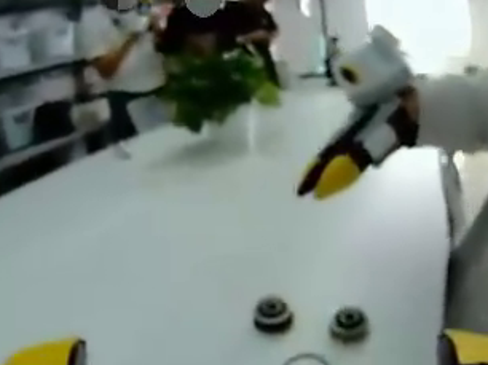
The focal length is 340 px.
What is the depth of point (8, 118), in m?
1.796
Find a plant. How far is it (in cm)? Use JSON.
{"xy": [206, 88], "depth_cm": 88.2}
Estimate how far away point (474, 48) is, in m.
3.847
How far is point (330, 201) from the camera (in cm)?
60.5
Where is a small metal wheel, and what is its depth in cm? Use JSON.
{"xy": [273, 317], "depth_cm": 33.1}
